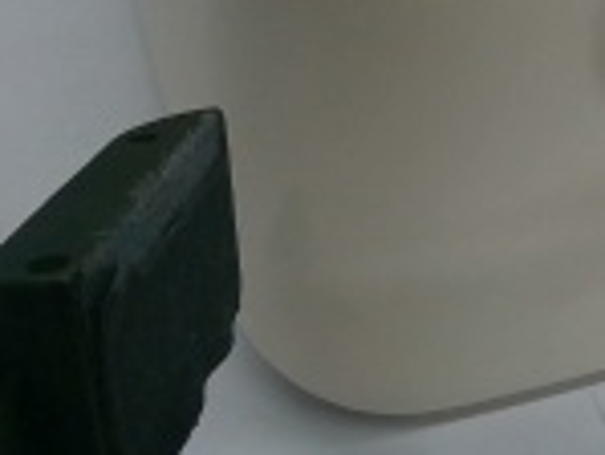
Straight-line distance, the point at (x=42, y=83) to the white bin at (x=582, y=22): 17.1 cm.
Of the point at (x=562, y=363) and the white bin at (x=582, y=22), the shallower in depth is the white bin at (x=582, y=22).
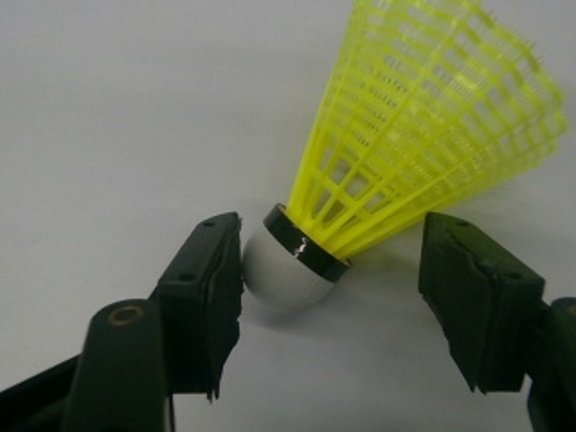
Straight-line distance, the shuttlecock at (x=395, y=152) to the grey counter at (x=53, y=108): 13.1 cm.
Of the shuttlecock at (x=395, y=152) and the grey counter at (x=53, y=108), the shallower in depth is the shuttlecock.
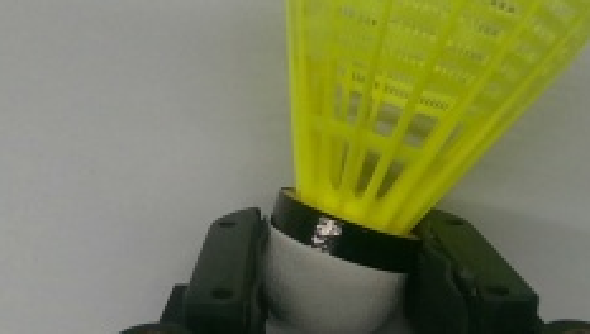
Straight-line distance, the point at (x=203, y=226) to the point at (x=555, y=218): 7.2 cm.
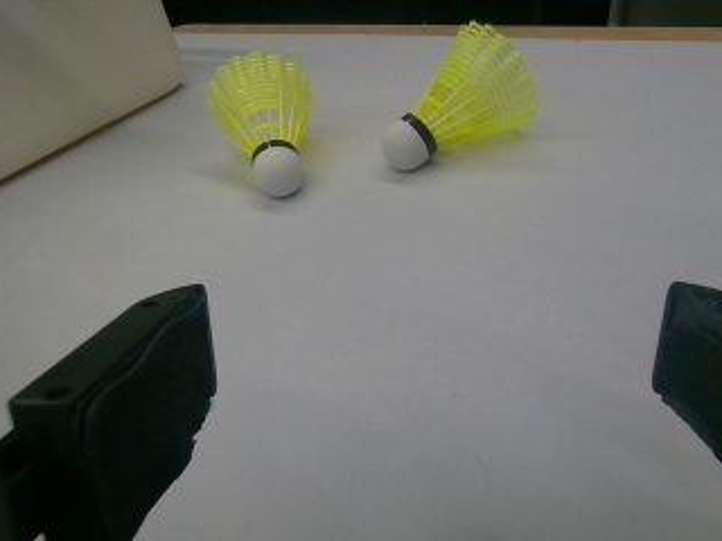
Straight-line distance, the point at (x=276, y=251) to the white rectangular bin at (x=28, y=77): 24.2 cm.
